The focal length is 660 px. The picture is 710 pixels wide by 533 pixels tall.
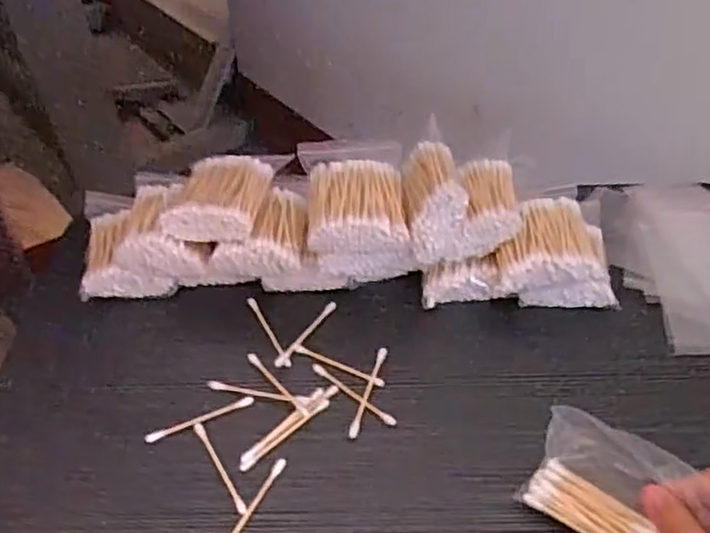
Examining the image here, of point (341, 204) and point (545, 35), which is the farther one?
point (545, 35)

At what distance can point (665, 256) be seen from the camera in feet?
1.61

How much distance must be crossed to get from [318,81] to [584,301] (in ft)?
2.73

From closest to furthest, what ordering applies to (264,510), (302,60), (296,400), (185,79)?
(296,400) < (264,510) < (302,60) < (185,79)

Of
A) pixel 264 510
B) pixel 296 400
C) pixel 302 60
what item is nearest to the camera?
pixel 296 400

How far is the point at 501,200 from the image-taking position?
1.506 feet

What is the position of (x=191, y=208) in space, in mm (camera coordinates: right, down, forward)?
(-112, -40, 453)

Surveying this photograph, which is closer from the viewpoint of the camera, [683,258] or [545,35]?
[683,258]

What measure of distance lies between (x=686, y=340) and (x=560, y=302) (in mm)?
85

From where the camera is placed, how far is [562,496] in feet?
1.20

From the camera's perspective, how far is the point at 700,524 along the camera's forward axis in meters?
0.33

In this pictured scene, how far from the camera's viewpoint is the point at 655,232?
0.51 metres

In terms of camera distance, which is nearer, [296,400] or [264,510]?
[296,400]

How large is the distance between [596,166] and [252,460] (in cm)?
52.3

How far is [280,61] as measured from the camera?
124.8cm

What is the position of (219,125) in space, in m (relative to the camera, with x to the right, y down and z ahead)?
(-0.298, -0.308, 1.443)

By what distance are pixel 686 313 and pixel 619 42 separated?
1.259ft

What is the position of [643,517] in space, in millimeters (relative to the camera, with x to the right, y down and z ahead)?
(153, 134, 350)

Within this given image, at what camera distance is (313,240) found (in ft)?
1.45

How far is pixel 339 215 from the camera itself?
0.44 m

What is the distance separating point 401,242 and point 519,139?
43.6cm

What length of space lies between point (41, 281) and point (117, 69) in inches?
33.95

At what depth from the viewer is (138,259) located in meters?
0.47
